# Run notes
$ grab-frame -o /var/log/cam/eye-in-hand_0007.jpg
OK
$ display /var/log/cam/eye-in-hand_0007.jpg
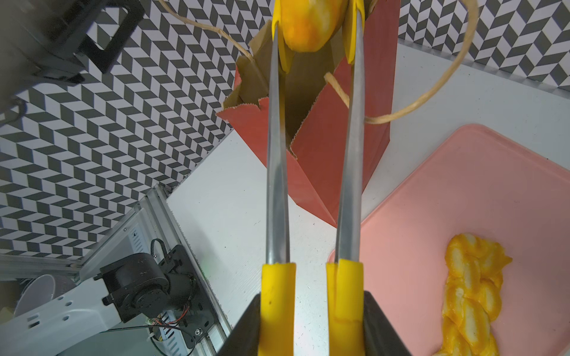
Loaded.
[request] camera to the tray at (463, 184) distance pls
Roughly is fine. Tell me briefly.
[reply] 34cm from the camera.
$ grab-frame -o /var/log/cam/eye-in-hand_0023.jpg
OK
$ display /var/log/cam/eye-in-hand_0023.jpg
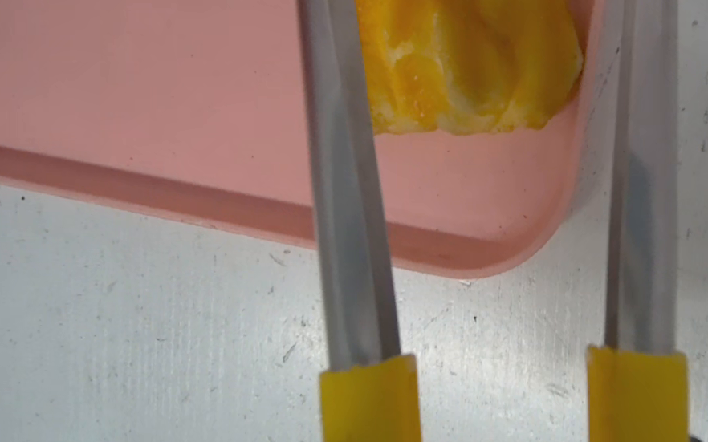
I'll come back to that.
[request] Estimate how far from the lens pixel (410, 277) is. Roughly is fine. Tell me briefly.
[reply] The camera is 18cm from pixel (410, 277).
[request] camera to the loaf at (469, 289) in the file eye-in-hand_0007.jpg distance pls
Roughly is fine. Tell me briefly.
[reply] It's about 28cm away.
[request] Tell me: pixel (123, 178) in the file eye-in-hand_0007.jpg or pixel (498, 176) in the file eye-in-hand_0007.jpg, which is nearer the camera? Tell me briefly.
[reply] Closer: pixel (498, 176) in the file eye-in-hand_0007.jpg
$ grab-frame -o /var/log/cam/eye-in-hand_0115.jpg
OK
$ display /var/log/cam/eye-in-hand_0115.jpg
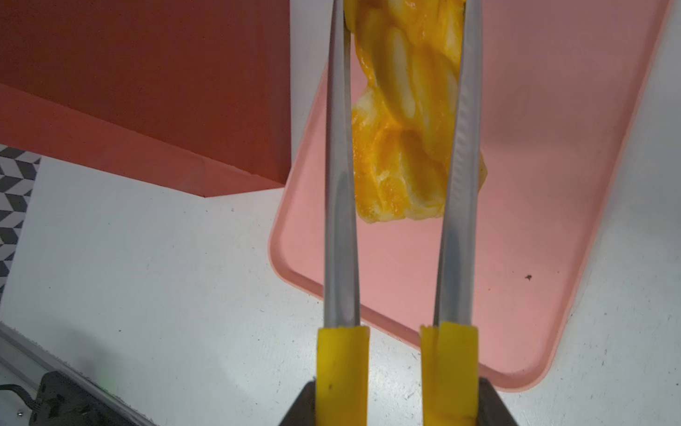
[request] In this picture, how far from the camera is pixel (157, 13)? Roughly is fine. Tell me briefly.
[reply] Roughly 22cm from the viewpoint.
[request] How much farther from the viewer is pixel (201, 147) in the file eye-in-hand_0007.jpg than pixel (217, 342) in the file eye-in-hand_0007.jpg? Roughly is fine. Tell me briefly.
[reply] Pixel (201, 147) in the file eye-in-hand_0007.jpg is 23cm farther back.
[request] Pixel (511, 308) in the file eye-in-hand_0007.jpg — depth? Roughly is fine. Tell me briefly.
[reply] Roughly 27cm.
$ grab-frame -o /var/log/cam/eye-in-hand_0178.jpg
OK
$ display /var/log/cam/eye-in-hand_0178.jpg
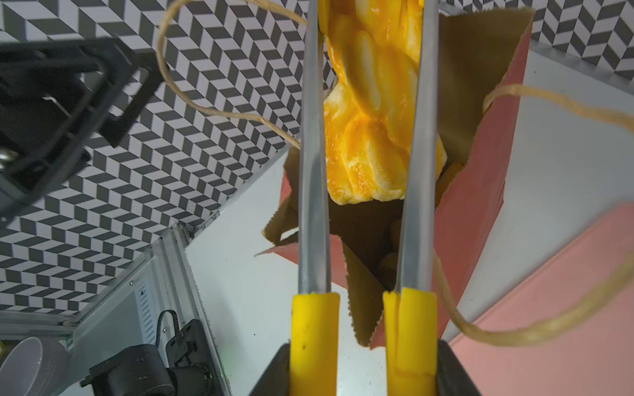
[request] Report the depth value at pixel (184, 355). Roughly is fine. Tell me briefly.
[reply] 48cm, roughly.
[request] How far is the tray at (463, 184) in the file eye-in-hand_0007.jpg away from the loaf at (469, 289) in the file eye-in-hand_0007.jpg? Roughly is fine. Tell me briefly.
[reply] Roughly 16cm.
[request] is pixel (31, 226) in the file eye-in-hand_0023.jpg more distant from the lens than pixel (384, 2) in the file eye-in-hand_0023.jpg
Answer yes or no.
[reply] Yes.
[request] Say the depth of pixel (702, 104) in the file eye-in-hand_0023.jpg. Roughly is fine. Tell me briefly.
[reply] 14cm from the camera.
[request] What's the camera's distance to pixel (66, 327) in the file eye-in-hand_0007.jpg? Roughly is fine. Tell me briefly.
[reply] 25cm or so.
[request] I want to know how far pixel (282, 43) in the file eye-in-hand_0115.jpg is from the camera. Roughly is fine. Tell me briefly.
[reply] I'd estimate 33cm.
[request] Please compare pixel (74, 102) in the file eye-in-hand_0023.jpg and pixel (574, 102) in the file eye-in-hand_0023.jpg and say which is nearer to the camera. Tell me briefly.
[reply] Pixel (574, 102) in the file eye-in-hand_0023.jpg is nearer the lens.
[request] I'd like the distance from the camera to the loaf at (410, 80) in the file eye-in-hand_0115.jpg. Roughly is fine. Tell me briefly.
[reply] I'd say 12cm.
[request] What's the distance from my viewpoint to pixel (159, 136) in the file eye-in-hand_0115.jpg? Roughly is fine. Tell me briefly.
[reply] Looks like 22cm.
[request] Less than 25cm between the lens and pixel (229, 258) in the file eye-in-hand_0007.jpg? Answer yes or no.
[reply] No.
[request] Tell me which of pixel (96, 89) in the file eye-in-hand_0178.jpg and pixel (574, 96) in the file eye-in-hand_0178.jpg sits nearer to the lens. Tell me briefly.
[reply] pixel (96, 89) in the file eye-in-hand_0178.jpg
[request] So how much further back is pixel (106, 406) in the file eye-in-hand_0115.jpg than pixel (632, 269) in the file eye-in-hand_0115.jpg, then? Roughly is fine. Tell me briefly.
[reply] Pixel (106, 406) in the file eye-in-hand_0115.jpg sits 17cm further back.
